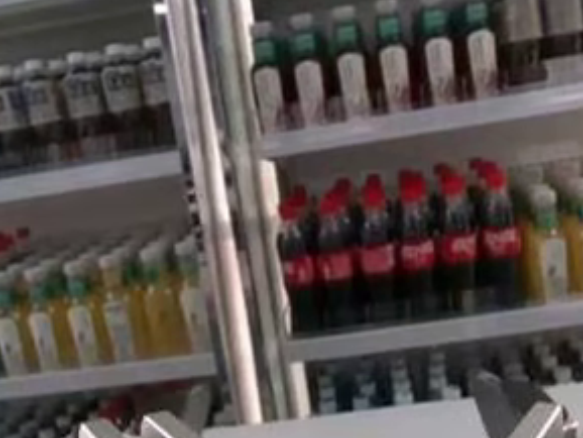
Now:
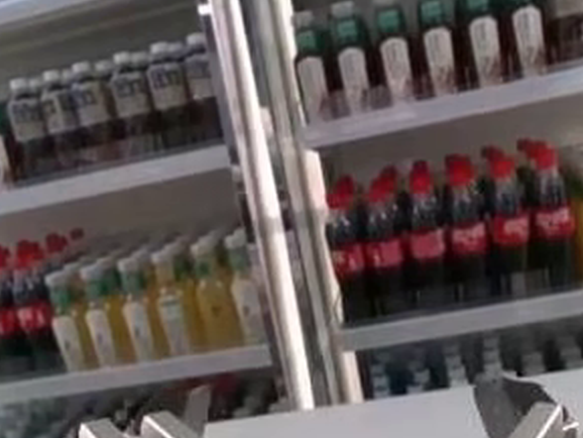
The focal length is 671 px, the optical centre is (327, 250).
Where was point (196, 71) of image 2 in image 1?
[151, 75]
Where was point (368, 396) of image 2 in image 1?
[313, 407]
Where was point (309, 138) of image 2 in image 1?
[264, 147]
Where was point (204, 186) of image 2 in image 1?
[155, 191]
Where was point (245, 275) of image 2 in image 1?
[193, 282]
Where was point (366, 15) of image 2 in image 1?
[324, 28]
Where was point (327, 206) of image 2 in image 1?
[280, 217]
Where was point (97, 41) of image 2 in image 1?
[52, 38]
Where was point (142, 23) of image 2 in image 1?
[98, 22]
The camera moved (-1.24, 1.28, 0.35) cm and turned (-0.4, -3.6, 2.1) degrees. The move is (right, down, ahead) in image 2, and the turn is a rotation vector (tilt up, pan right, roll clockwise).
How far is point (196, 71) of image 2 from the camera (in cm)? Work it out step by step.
Match in image 1: (151, 75)
Lens distortion: small
Without the rotation = (151, 75) rotated by (0.4, 3.6, -2.1) degrees = (189, 78)
Parallax in x = 189 − 196 = -7 px, too small to triangulate
Depth ≈ 119.7 cm
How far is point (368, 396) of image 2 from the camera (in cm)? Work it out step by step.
Match in image 1: (313, 407)
Lens distortion: small
Without the rotation = (313, 407) rotated by (0.4, 3.6, -2.1) degrees = (361, 402)
Parallax in x = 361 − 368 = -7 px, too small to triangulate
Depth ≈ 131.6 cm
